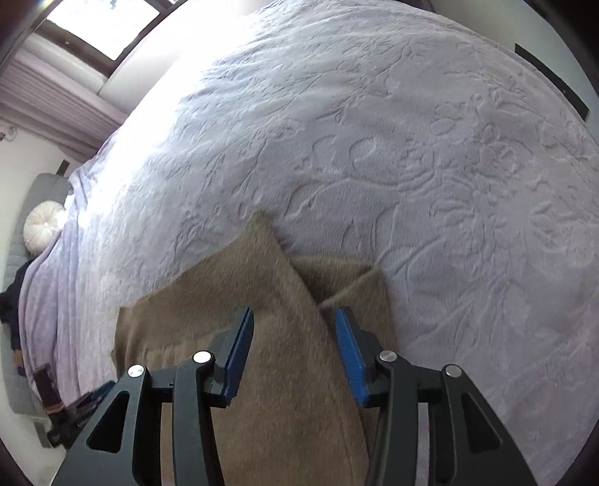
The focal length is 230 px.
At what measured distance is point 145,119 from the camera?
1.897 ft

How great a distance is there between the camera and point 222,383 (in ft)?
0.219

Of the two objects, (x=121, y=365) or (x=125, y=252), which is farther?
(x=125, y=252)

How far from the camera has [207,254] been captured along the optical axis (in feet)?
0.703

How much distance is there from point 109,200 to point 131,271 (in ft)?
1.369

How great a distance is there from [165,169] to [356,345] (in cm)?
37.4

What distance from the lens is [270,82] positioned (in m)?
0.244

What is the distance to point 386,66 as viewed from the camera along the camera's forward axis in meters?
0.157

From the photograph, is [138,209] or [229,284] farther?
[138,209]

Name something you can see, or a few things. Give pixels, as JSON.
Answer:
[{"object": "round white cushion", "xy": [44, 226]}]

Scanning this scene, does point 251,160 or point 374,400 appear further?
point 251,160

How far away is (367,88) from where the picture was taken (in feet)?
0.537

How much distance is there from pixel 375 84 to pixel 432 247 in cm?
15.7

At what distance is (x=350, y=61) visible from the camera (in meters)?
0.182

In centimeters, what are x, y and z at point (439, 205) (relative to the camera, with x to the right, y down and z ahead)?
(9.3, -3.1, 12.5)

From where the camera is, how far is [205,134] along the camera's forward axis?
0.278m

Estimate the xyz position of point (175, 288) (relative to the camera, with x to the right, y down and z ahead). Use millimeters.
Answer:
(-128, 37, 222)
